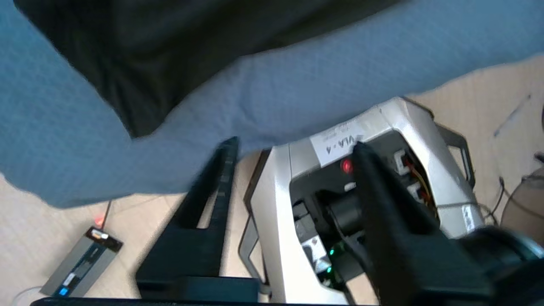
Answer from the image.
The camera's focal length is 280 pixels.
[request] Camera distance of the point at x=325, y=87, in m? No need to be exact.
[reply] 0.22 m
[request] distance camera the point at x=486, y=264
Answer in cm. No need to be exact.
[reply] 31 cm
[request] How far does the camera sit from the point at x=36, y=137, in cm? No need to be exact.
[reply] 19 cm
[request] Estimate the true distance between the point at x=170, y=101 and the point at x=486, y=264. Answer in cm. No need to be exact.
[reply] 37 cm
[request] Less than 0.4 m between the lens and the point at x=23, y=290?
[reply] no
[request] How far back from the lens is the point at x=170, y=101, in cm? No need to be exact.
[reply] 16 cm
